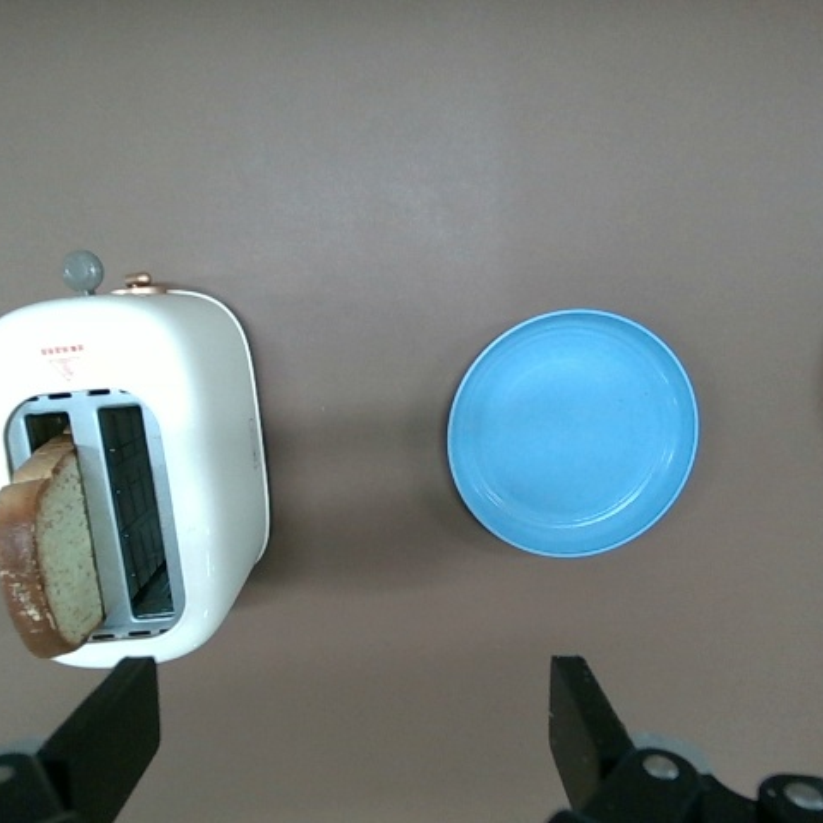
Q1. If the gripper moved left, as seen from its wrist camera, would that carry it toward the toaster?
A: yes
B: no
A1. A: yes

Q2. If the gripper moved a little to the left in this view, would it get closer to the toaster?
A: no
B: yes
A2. B: yes

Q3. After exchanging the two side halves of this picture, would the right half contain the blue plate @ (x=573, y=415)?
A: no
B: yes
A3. A: no

